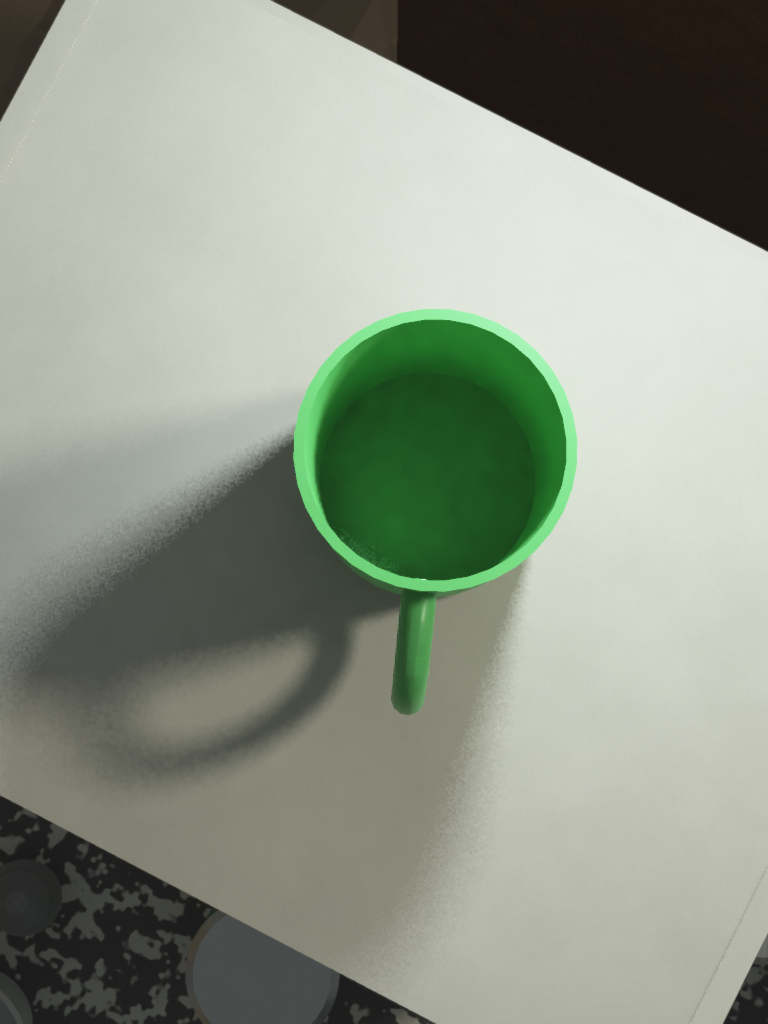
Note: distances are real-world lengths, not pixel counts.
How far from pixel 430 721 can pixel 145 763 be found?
97mm

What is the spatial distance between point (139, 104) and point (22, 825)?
1.600ft

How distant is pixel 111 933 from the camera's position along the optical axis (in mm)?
987

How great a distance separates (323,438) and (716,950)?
0.214 m

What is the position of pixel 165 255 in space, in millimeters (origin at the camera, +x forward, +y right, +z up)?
(627, -74, 87)

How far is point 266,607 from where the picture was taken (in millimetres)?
619

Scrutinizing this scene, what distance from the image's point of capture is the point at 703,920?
2.008ft

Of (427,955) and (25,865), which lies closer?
(427,955)

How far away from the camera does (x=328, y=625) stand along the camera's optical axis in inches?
24.35

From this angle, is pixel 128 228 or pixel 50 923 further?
pixel 50 923

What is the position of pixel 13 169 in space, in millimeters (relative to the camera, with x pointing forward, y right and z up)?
(629, -127, 117)

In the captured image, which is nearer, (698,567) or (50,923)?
(698,567)

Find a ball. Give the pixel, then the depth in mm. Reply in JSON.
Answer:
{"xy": [28, 897], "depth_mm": 950}

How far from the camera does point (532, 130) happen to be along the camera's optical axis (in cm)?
154.0

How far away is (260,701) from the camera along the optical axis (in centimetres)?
61.7

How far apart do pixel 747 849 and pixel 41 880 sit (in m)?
0.463

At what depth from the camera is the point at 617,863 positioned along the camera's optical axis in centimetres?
61.3

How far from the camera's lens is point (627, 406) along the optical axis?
2.043ft
